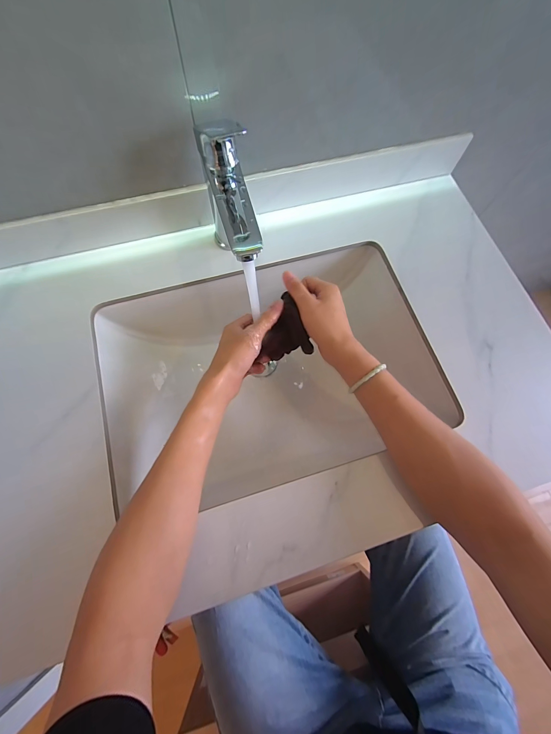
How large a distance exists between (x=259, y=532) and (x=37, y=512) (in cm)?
26.8

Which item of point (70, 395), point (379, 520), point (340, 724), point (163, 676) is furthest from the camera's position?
point (163, 676)

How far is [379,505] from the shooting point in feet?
1.153

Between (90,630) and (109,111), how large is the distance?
49.1cm

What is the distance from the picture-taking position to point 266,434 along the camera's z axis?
48.6cm

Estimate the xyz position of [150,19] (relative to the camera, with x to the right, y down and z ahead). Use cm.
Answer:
(-10.9, -30.2, 26.0)

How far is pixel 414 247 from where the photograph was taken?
0.463 metres

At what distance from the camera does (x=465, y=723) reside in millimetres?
422

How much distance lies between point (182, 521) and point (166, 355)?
28.3 cm

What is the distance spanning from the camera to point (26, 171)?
342 millimetres

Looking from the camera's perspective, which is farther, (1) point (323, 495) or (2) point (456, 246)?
(2) point (456, 246)

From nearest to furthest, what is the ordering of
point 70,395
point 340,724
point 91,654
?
point 91,654
point 70,395
point 340,724

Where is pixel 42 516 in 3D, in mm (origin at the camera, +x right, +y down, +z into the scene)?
(-279, 179, 359)

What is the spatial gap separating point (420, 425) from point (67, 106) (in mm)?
493

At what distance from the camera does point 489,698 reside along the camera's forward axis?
0.449 meters

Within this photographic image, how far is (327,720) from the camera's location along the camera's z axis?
0.459 m

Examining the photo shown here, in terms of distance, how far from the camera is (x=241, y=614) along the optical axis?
1.679 ft

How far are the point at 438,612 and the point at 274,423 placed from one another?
0.432m

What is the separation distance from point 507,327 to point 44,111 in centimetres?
65.7

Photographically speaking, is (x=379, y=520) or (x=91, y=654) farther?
(x=379, y=520)

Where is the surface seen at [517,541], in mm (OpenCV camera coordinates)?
(216, 156, 268)

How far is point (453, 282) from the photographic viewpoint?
1.469ft

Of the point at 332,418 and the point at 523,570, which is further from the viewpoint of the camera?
the point at 332,418
